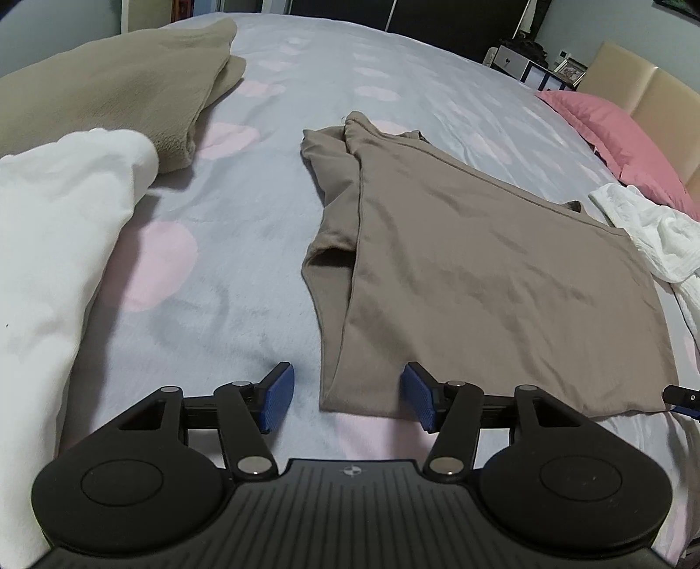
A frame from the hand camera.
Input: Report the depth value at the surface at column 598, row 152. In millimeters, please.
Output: I'd say 764 mm.
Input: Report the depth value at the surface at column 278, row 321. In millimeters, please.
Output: I'd say 172 mm.
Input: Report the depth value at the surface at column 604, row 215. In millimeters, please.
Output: I'd say 419 mm.
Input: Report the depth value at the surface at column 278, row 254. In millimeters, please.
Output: I'd say 198 mm.
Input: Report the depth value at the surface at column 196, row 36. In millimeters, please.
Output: I'd say 274 mm.
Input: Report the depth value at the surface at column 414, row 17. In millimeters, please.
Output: I'd say 1619 mm.
